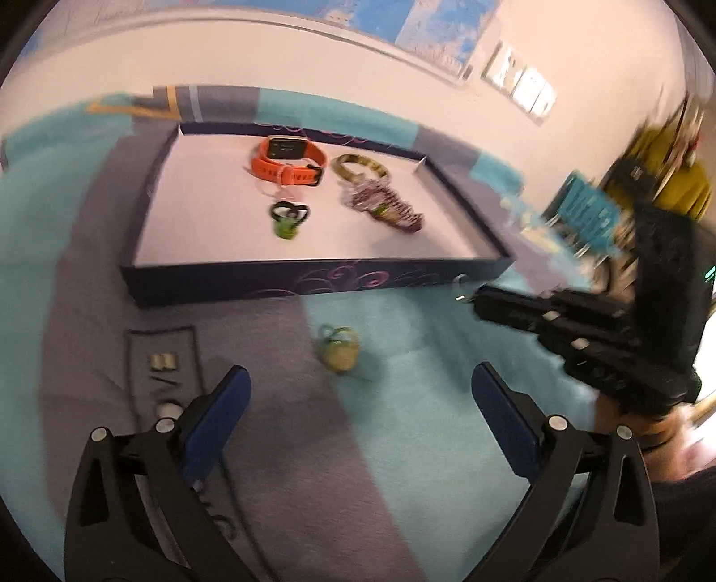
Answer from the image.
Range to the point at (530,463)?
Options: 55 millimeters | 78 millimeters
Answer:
55 millimeters
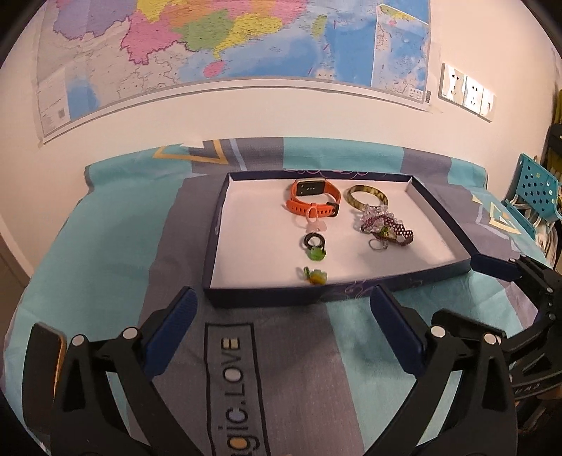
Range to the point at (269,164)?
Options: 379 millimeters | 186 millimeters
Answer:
379 millimeters
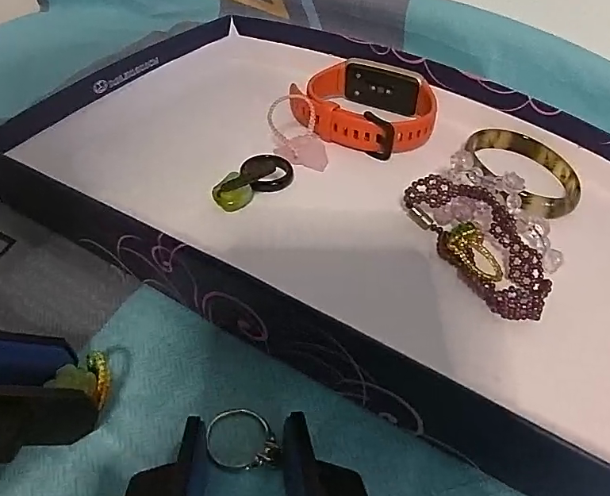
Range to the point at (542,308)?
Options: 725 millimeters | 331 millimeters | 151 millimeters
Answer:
151 millimeters
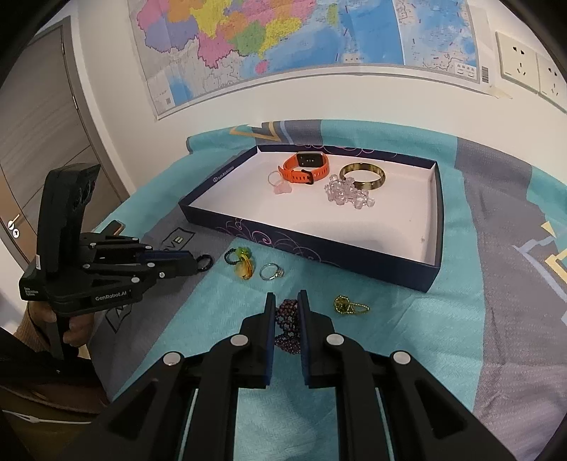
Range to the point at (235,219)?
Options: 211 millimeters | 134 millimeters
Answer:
211 millimeters
